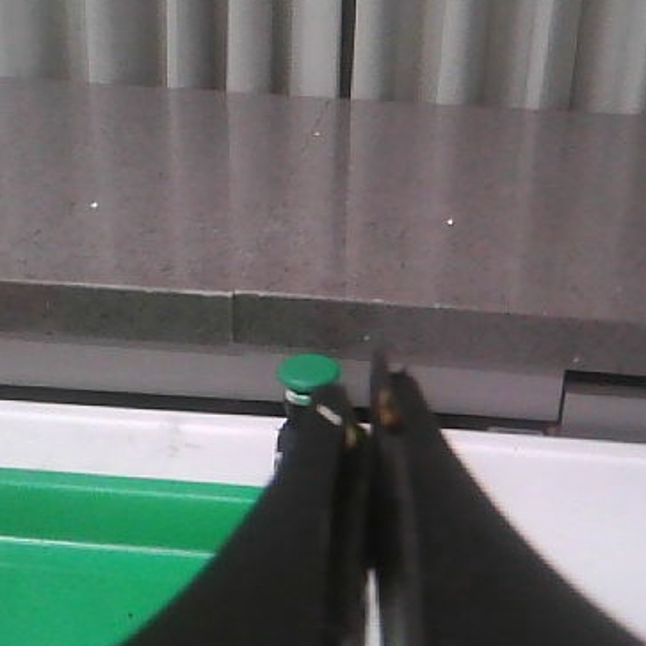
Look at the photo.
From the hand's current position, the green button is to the left.
